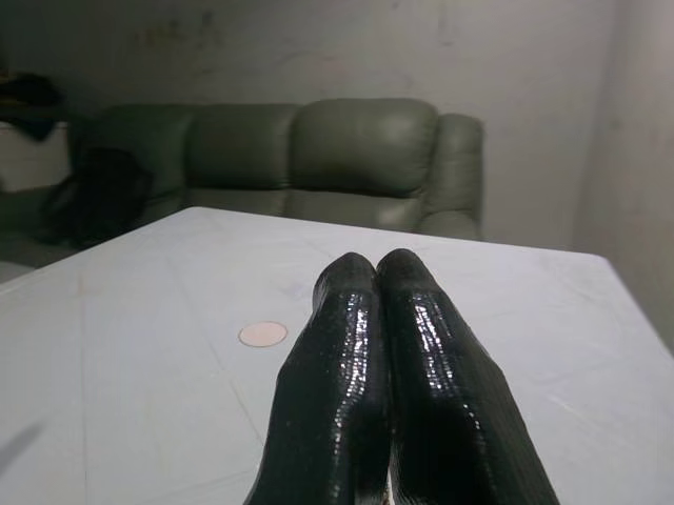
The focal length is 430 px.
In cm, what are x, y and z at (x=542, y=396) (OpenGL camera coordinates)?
(17.1, -12.3, -35.4)

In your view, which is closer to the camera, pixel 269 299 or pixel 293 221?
pixel 269 299

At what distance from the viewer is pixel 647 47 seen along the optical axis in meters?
0.92

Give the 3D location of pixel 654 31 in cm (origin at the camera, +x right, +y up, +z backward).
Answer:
(66.6, 45.6, -90.0)

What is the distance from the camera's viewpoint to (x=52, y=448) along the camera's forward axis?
0.985 feet

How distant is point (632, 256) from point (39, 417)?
1005 mm

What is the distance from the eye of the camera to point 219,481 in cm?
27.4

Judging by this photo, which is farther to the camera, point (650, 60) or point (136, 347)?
point (650, 60)

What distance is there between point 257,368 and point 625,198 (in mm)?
935

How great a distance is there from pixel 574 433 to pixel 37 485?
36.8cm

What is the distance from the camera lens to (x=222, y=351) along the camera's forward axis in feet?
1.36

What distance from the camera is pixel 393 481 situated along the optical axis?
6.7 cm

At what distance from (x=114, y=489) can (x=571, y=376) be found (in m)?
0.37

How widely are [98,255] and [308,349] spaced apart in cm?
75.1

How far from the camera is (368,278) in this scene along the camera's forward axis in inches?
3.31

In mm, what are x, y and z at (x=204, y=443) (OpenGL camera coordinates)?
(-94, -139, -304)

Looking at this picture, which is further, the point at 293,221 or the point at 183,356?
the point at 293,221

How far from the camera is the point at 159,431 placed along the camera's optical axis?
1.033ft

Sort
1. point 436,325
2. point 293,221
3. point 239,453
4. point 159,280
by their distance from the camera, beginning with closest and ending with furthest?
point 436,325 < point 239,453 < point 159,280 < point 293,221

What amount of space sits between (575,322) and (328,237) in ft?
1.43

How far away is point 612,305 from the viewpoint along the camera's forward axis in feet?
1.66

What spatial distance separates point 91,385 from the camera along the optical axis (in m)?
0.36

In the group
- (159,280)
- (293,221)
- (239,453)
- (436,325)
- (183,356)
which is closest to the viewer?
(436,325)
